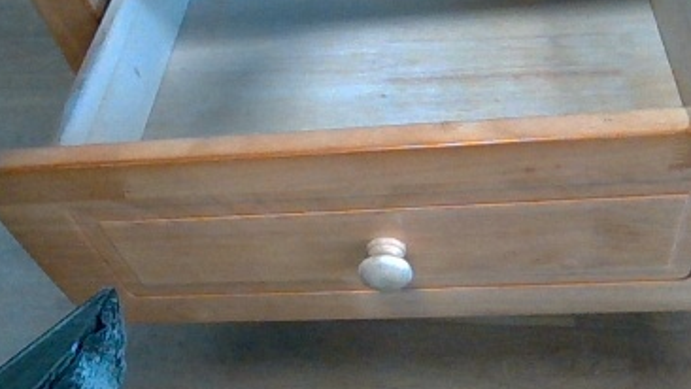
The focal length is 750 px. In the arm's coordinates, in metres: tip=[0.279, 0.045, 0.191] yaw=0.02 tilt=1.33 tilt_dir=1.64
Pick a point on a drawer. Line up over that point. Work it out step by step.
Drawer: pixel (272, 153)
Where the gripper would land: below the picture
Error right in the picture ≈ -0.068 m
Error up in the picture ≈ 0.160 m
Picture right, in the arm's axes = (cos(yaw), sin(yaw)) = (cos(0.02), sin(0.02)) = (1.000, 0.020)
Picture up, in the arm's axes = (-sin(yaw), cos(yaw)) = (-0.020, 1.000)
Move = error right · picture right + error up · picture up = -0.068 · (1.000, 0.020) + 0.160 · (-0.020, 1.000) = (-0.071, 0.159) m
Goal = tip + move = (0.279, 0.045) + (-0.071, 0.159) = (0.208, 0.204) m
Distance to move = √((-0.071)² + 0.159²) = 0.174 m
Lined up already (within 0.02 m)? 0.174 ≥ 0.02, so no
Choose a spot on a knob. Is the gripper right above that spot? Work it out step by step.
Knob: pixel (386, 270)
Where the gripper would land: below the picture
Error right in the picture ≈ -0.031 m
Error up in the picture ≈ 0.145 m
Picture right, in the arm's axes = (cos(yaw), sin(yaw)) = (cos(0.02), sin(0.02)) = (1.000, 0.020)
Picture up, in the arm's axes = (-sin(yaw), cos(yaw)) = (-0.020, 1.000)
Move = error right · picture right + error up · picture up = -0.031 · (1.000, 0.020) + 0.145 · (-0.020, 1.000) = (-0.034, 0.144) m
Goal = tip + move = (0.279, 0.045) + (-0.034, 0.144) = (0.245, 0.189) m
Distance to move = √((-0.034)² + 0.144²) = 0.148 m
Lined up (within 0.02 m)? 0.148 ≥ 0.02, so no
